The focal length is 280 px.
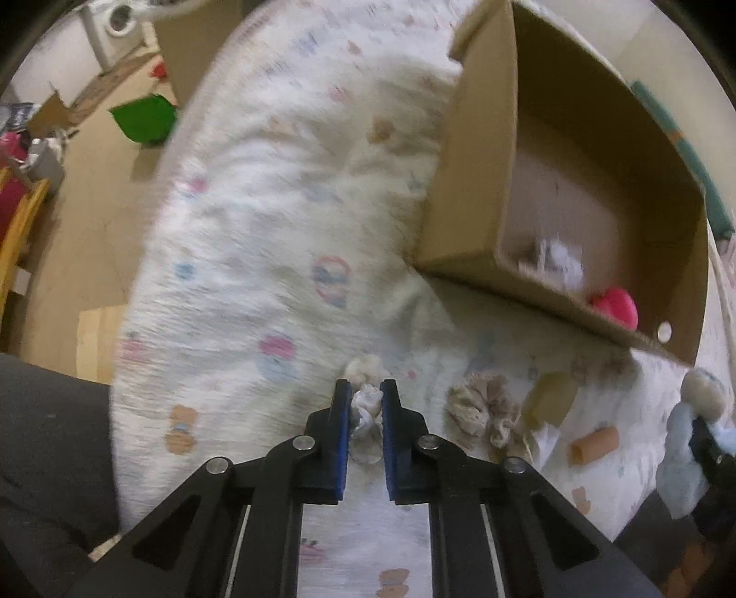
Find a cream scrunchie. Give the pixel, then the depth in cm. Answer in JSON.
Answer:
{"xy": [365, 410], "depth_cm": 11.5}

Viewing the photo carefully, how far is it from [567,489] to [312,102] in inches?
14.63

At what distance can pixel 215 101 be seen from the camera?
0.539ft

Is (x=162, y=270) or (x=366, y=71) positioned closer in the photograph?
(x=162, y=270)

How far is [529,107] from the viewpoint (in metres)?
0.168

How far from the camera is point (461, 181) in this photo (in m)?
0.123

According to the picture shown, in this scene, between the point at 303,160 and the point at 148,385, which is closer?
the point at 148,385

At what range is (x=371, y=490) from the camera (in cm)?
13.1

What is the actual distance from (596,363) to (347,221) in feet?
0.778

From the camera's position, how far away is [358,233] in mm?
163

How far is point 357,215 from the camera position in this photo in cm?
16.9

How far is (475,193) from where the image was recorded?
10.3 centimetres

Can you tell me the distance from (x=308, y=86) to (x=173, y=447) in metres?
0.276

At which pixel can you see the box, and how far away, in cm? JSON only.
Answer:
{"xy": [479, 152], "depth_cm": 10.5}

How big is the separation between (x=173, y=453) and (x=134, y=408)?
0.110 ft

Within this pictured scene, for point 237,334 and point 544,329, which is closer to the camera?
point 237,334

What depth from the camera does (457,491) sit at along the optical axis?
0.057 metres

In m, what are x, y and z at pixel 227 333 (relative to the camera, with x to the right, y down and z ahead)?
(-0.074, 0.011, 0.139)

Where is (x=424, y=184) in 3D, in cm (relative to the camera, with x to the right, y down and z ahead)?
(4.3, -9.2, 18.4)
